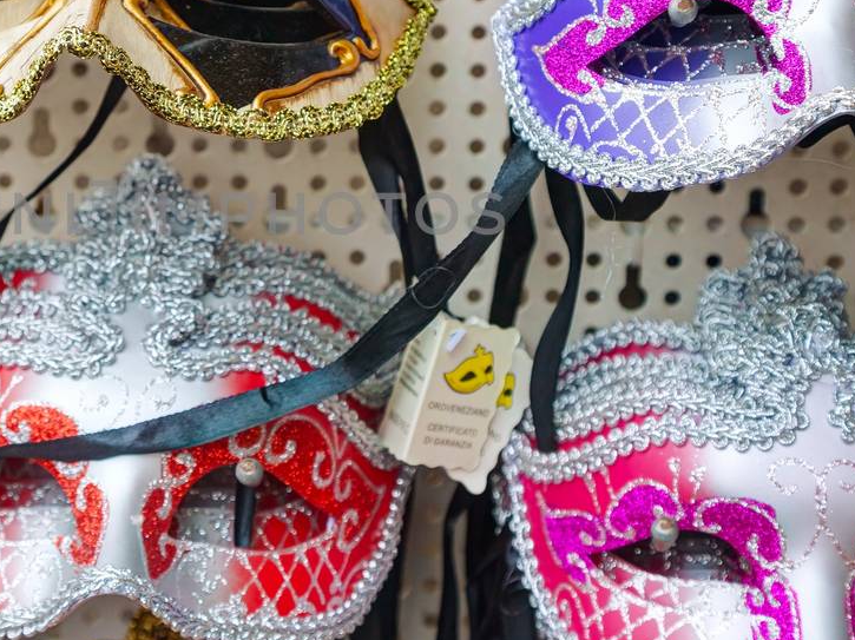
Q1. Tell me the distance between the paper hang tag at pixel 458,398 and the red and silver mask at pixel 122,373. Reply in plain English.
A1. Measured in 3D, the distance from the paper hang tag at pixel 458,398 to the red and silver mask at pixel 122,373 is 11.1 cm.

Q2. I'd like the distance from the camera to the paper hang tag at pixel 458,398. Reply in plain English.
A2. The estimated depth of the paper hang tag at pixel 458,398 from the camera is 71.5 cm.

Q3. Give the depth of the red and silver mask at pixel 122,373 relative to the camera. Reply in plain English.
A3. In this image, the depth of the red and silver mask at pixel 122,373 is roughly 69.8 cm.

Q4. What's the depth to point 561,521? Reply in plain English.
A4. Seen from the camera, point 561,521 lies at a depth of 71.0 cm.

